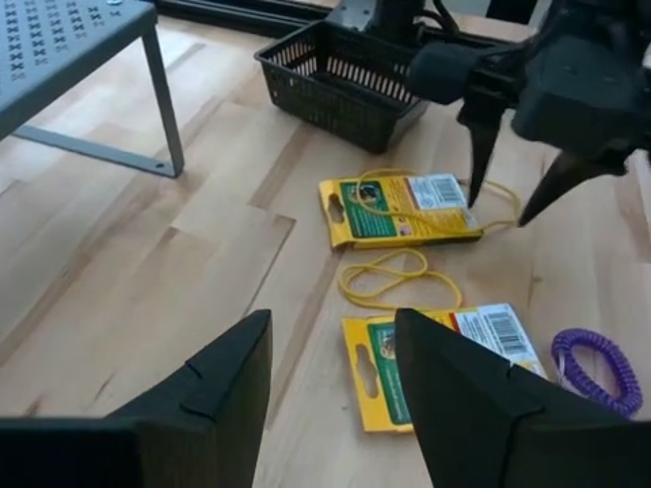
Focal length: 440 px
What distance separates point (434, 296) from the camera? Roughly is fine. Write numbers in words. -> Thirty-one centimetres
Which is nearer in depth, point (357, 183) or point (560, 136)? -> Point (560, 136)
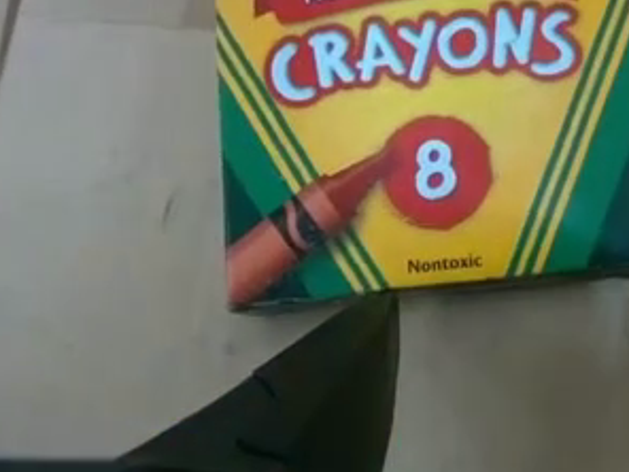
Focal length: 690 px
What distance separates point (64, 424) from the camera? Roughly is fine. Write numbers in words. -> Thirteen centimetres
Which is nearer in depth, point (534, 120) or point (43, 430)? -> Point (534, 120)
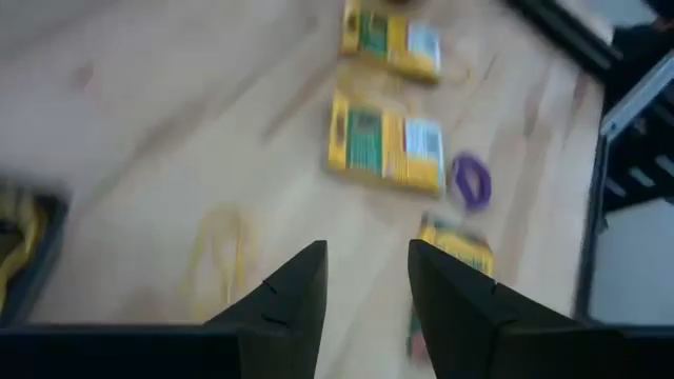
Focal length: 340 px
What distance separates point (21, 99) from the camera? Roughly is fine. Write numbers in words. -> Twenty-two centimetres
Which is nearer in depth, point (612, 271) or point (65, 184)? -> Point (65, 184)
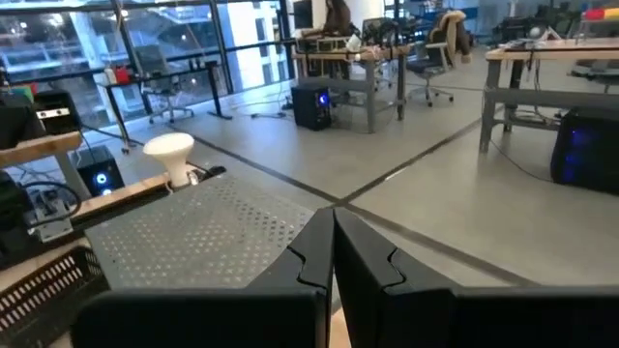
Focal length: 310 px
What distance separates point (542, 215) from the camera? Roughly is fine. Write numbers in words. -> One hundred eighty-seven centimetres
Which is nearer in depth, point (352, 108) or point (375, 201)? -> Point (375, 201)
